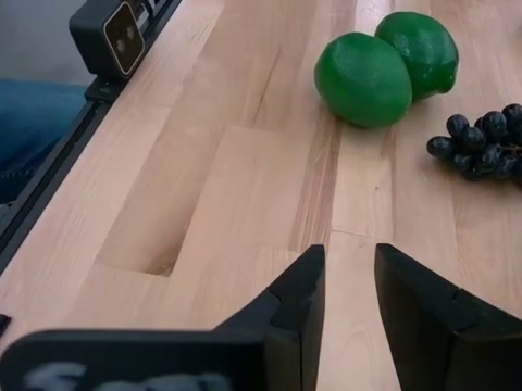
Query: is the green lime at [362, 79] over 12 centimetres wide
Result: No
Query: How much distance separates the camera from the green lime at [362, 79]?
Result: 26.0 centimetres
